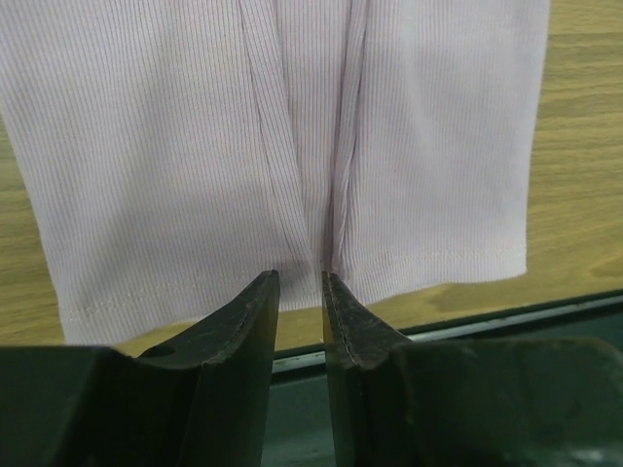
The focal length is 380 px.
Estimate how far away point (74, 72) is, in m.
0.121
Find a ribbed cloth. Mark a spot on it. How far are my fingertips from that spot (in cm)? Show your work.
Where the fingertips would meet: pixel (299, 280), depth: about 14.9 cm
Ribbed cloth: pixel (206, 143), depth: about 14.1 cm
Forward = object depth - fingertip depth = 14.1 - 14.9 = -0.8 cm
Right of the fingertips: about -3.4 cm
Down from the fingertips: about -5.2 cm
Distance = sqrt(forward^2 + right^2 + down^2) = sqrt((-0.8)^2 + (-3.4)^2 + (-5.2)^2) = 6.3 cm
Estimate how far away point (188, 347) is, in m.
0.076
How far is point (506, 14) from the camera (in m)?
0.148
